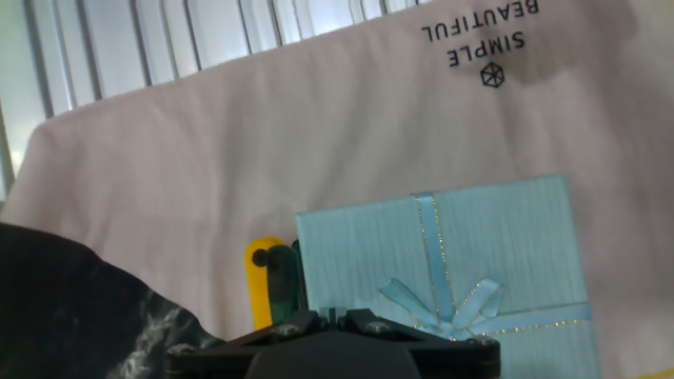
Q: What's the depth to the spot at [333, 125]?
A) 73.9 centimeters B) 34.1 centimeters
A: B) 34.1 centimeters
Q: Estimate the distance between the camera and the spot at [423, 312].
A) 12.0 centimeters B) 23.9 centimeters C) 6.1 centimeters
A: B) 23.9 centimeters
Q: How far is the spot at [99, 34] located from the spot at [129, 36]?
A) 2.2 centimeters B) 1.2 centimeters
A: A) 2.2 centimeters
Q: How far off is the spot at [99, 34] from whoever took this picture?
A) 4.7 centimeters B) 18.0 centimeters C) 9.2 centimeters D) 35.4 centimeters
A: D) 35.4 centimeters
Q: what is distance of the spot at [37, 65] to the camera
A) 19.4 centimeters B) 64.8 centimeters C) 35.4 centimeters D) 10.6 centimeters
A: C) 35.4 centimeters
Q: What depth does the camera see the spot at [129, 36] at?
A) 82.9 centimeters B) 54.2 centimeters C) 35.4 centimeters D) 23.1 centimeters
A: C) 35.4 centimeters
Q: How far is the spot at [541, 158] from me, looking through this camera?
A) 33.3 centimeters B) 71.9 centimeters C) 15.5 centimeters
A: A) 33.3 centimeters
